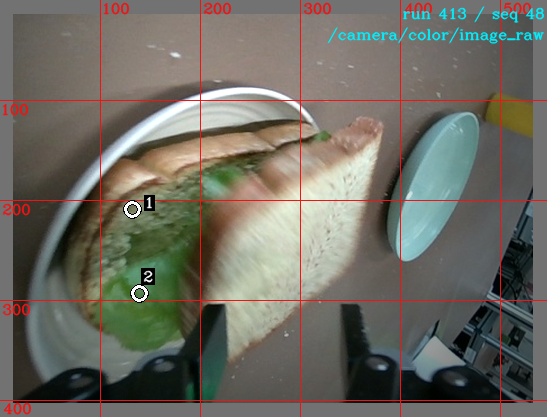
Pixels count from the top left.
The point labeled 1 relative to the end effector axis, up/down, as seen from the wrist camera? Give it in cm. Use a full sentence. In the gripper's own frame, the point labeled 1's up/down displacement from the approach line is 3.9cm up.
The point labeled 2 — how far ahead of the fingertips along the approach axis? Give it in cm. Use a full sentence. In the gripper's forward direction, the gap from the tips to the point labeled 2 measures 4.0cm.
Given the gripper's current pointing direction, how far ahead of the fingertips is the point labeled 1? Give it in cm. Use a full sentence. Depth-wise, along the approach, the point labeled 1 lies in front of the fingers by 2.9cm.
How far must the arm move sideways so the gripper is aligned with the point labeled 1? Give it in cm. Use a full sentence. Compared with the fingertips, the point labeled 1 sits off to the side by 6.7cm to the left.
